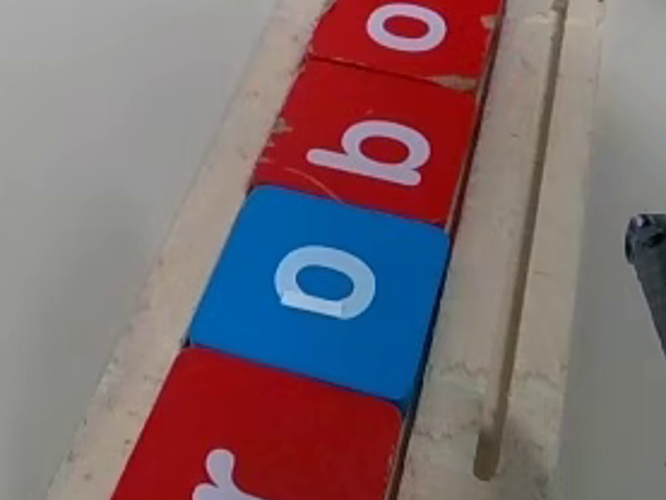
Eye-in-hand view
estimated 3D distance, pixel x=133, y=191 to the tray @ x=539, y=347 ... 0.069 meters
Euclidean pixel x=595, y=167–pixel x=320, y=20 ... 0.056 meters
est. distance pixel x=419, y=460 to pixel x=219, y=44 ... 0.093 meters
pixel x=595, y=167 camera depth ... 0.165 meters
